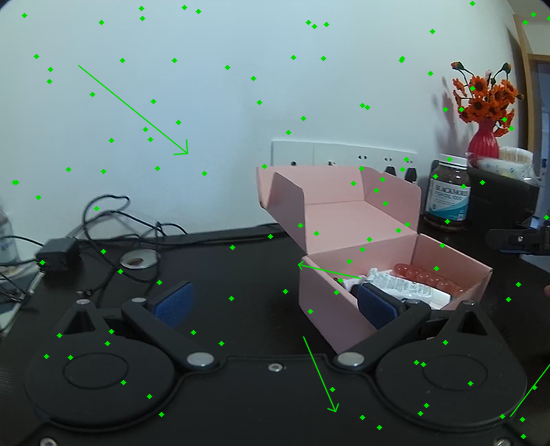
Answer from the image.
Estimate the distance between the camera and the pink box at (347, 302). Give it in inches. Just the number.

6.4

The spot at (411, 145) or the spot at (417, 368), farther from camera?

spot at (411, 145)

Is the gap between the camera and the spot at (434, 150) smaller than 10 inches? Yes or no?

no

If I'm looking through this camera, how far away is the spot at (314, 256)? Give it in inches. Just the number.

9.3

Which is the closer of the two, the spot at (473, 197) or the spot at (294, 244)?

spot at (294, 244)

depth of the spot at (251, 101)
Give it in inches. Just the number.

16.9

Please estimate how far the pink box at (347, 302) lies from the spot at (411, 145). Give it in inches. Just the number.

23.6

